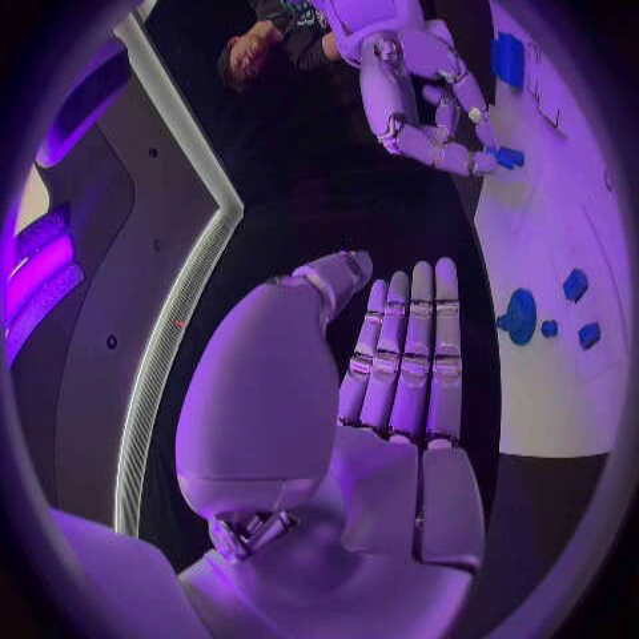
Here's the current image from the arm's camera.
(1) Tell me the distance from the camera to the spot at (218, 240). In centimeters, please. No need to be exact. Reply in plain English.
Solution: Its depth is about 136cm.
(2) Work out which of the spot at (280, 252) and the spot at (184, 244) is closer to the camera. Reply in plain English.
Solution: The spot at (280, 252), it seems.
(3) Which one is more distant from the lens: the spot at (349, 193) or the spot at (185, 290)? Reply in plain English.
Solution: The spot at (185, 290) is farther.
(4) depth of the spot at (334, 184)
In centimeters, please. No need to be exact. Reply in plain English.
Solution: About 96cm.
